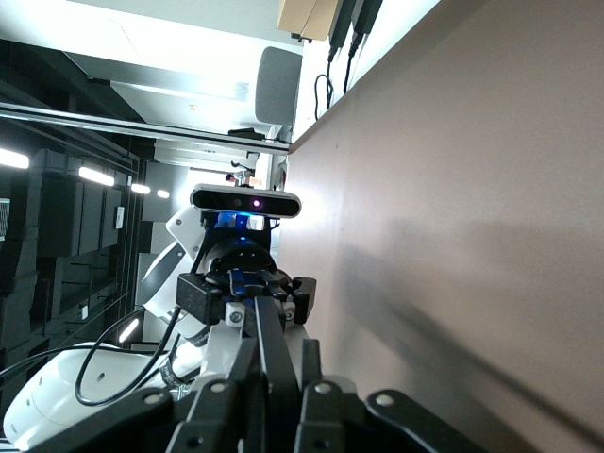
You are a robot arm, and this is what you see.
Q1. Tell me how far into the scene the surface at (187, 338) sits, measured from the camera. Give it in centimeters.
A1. ~38.8 centimeters

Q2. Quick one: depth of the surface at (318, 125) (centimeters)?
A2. ~91.4 centimeters

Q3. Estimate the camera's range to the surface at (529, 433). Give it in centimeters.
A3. ~21.8 centimeters

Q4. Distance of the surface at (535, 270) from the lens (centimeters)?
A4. ~22.6 centimeters

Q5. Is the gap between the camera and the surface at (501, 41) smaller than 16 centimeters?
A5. no

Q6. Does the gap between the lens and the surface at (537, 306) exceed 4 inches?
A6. yes

